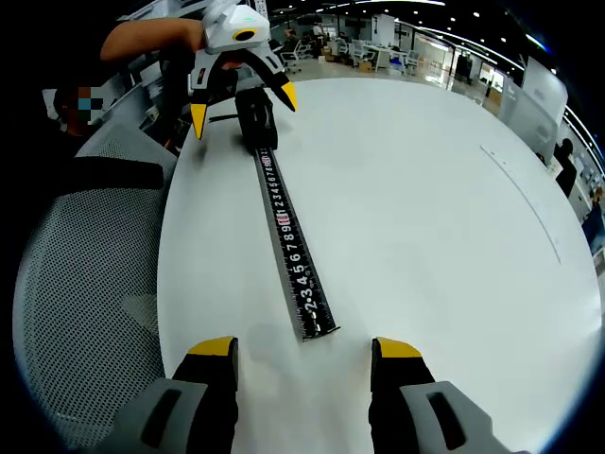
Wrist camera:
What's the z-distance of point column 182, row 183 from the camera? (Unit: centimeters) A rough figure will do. 23
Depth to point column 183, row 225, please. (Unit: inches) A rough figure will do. 8
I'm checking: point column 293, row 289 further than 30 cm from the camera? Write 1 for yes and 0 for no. 0
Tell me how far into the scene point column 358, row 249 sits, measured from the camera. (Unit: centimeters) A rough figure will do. 16
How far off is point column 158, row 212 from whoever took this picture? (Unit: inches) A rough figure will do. 9
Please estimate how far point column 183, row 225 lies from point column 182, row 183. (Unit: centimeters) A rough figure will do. 8
